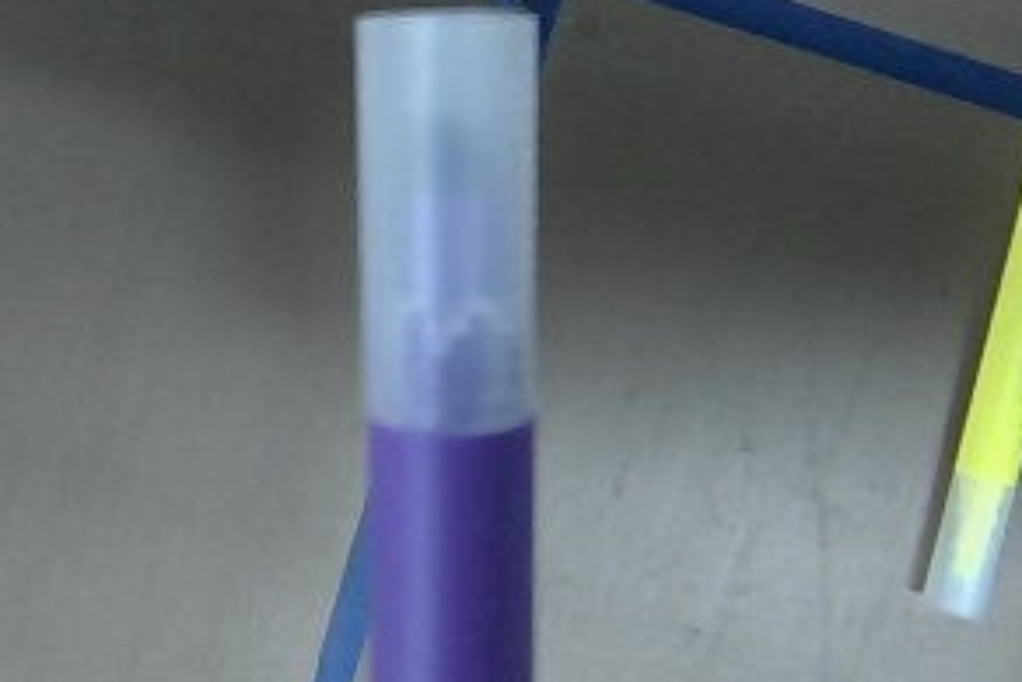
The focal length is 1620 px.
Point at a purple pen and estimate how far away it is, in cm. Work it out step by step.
Location: (449, 78)
Endpoints: (372, 608), (530, 608)
Size in pixels = 530 - 372 = 158 px
Physical size: about 1.5 cm
Distance = focal length * physical size / size in pixels = 1620 * 1.5 / 158 = 15.4 cm
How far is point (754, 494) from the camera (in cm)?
40.7
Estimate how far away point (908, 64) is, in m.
0.388
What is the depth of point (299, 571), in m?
0.406
